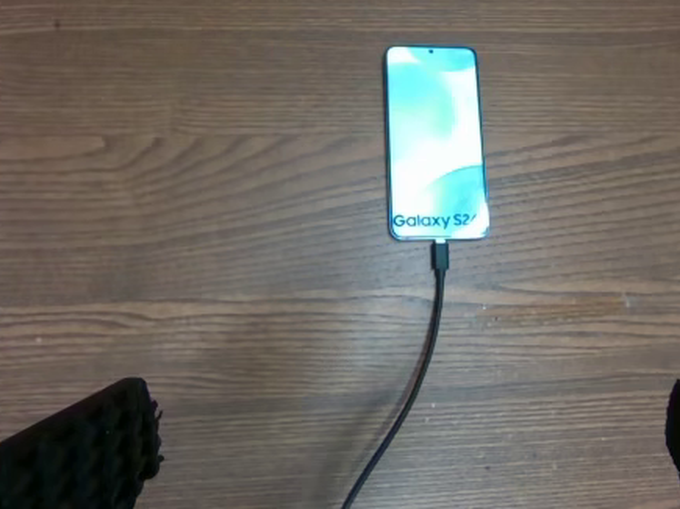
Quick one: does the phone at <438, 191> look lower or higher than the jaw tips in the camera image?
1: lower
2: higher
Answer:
2: higher
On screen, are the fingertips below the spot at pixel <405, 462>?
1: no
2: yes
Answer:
1: no
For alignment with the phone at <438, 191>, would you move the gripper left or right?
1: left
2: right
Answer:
2: right
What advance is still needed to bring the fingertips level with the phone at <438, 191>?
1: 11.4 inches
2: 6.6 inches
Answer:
1: 11.4 inches
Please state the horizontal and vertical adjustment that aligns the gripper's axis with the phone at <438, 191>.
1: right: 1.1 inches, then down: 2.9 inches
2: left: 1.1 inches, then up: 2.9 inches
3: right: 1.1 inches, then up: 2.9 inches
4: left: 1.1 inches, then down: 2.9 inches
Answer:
1: right: 1.1 inches, then down: 2.9 inches
